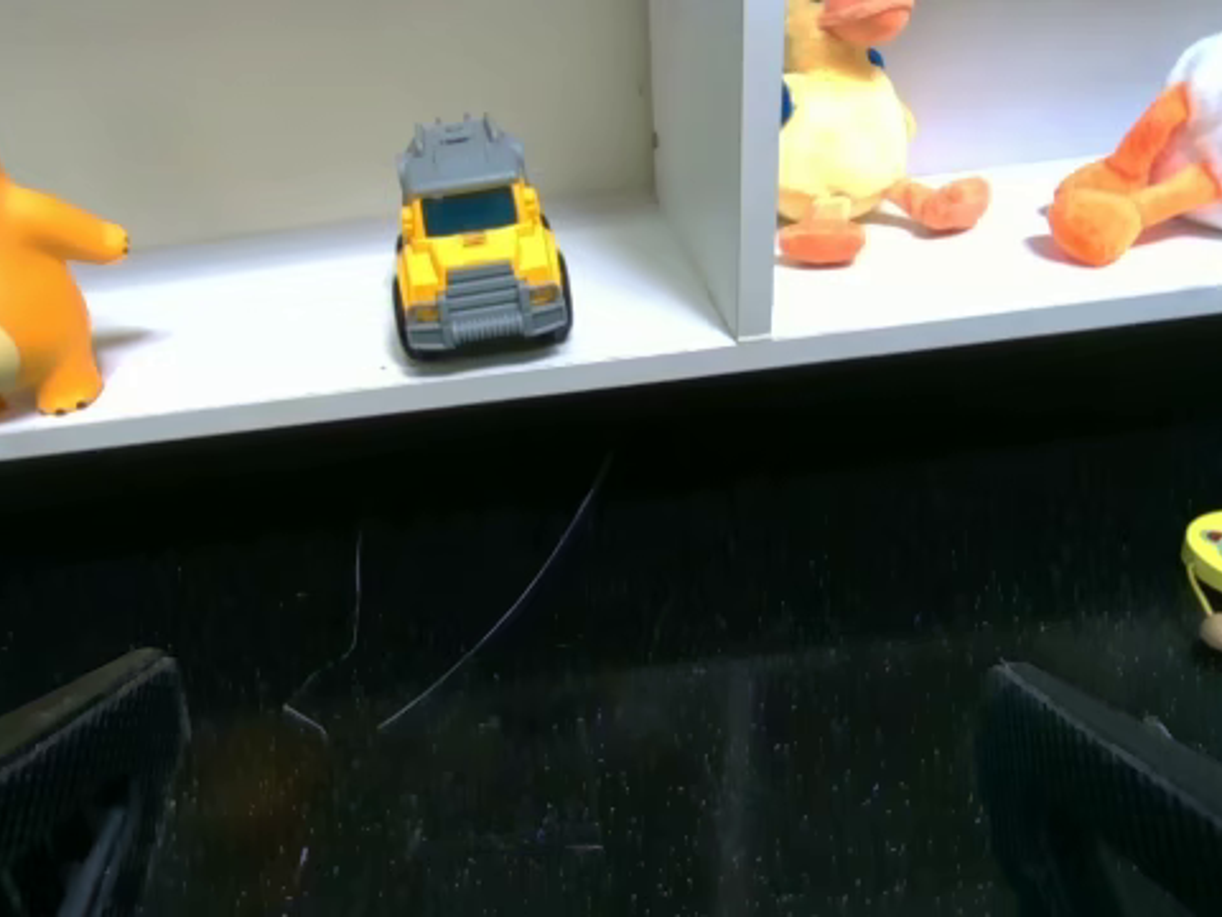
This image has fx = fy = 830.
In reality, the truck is 5.3 centimetres wide.
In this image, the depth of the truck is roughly 27.8 centimetres.
